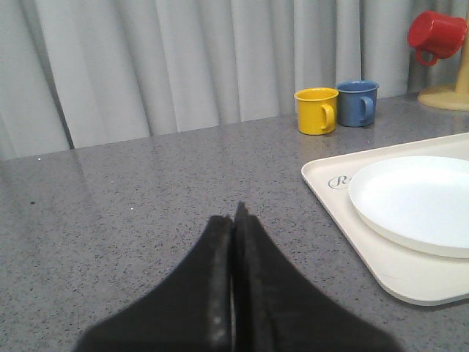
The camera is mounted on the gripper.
Is the blue mug closer to the left or right edge of the photo? -> right
Would the part of the tray at 422,279 be in the half of this photo touching the neighbouring image if the neighbour went on the left? -> no
Sorting the image centre and the blue mug by x descending, which comes first, the centre or the object? -> the object
